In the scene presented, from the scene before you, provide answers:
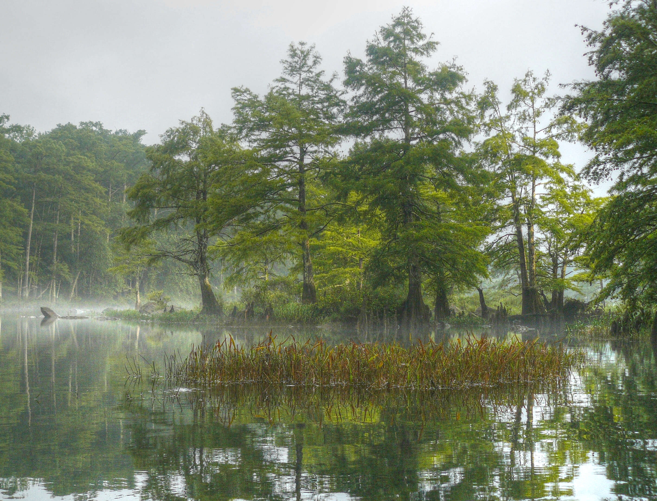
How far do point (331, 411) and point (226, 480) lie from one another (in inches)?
101

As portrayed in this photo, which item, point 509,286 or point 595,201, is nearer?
point 595,201

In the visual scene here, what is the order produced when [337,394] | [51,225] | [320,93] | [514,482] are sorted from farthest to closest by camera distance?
1. [51,225]
2. [320,93]
3. [337,394]
4. [514,482]

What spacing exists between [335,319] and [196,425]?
19.0 meters

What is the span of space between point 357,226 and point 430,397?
2096cm

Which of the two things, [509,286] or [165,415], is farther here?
[509,286]

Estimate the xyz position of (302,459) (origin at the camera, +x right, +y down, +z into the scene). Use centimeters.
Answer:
(-20, 160, 429)

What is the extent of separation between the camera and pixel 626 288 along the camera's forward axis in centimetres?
1284

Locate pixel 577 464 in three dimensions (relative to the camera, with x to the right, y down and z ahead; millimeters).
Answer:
(1846, 1584, 4141)

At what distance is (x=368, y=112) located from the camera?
24.1 metres

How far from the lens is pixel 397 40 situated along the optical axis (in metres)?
25.3

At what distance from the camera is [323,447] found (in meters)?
4.63

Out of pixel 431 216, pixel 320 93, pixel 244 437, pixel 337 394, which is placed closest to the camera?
pixel 244 437

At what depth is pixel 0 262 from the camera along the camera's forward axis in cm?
4703

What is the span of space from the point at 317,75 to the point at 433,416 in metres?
26.4

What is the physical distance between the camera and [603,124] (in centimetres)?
1423

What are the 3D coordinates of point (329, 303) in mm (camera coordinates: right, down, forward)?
(36, 2382, 24859)

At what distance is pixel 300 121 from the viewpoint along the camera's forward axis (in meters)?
26.1

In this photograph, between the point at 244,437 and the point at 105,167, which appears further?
the point at 105,167

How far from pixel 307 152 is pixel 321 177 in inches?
86.0

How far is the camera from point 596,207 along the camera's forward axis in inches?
1146

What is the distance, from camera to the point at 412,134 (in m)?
24.3

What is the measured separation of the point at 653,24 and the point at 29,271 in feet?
163
